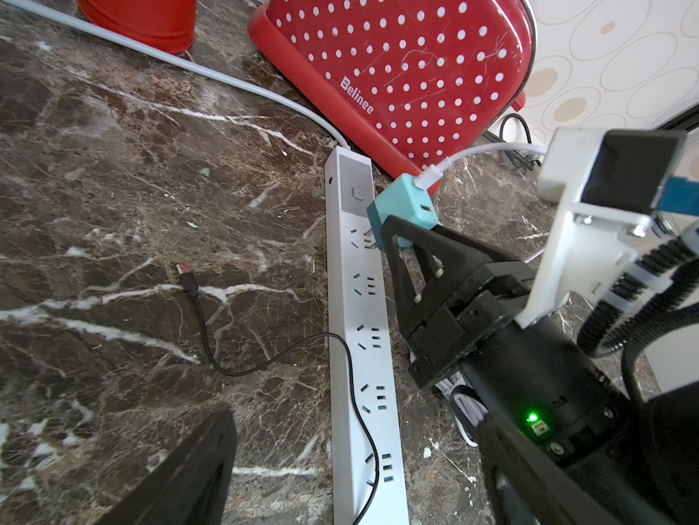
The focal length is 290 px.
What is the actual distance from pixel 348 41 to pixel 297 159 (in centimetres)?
11.6

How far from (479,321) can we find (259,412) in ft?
0.523

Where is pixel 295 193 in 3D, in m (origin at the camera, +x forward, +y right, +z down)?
(0.293, -0.053, -0.064)

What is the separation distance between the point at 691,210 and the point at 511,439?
119mm

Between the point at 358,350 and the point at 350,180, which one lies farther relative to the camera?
the point at 350,180

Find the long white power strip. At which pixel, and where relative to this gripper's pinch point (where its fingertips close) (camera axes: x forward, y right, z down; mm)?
[364, 344], offset (135, 10, 10)

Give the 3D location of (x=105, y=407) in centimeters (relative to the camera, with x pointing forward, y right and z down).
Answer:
(16.9, -13.9, 7.7)

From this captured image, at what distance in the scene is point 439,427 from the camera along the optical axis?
0.899 feet

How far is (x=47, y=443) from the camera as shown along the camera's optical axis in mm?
154

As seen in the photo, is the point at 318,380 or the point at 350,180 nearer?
the point at 318,380

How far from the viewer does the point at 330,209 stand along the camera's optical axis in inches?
11.29

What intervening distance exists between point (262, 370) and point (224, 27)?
349mm

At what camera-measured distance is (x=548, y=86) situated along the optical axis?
57.7 cm

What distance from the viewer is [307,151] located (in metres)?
0.323

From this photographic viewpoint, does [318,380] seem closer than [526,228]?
Yes

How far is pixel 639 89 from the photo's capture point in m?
0.572

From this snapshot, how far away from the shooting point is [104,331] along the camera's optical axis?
18.1 centimetres

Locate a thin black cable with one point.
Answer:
(197, 290)

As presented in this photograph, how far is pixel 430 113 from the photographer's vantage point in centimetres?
29.8
